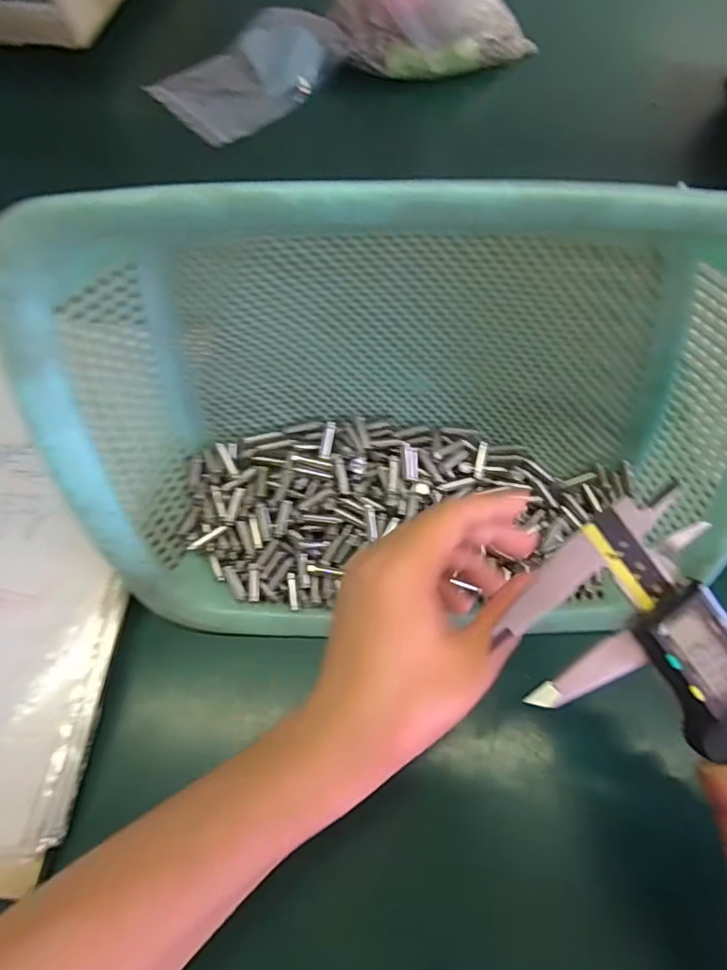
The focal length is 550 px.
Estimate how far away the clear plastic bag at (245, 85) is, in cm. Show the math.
Edges: (182, 123), (334, 22)
Actual size ≈ 18.0 cm
Size in pixels = sqrt((334 - 182)^2 + (123 - 22)^2) = 182 px
Distance from the camera = focal length * actual size / size in pixels = 550 * 18.0 / 182 = 54.4 cm
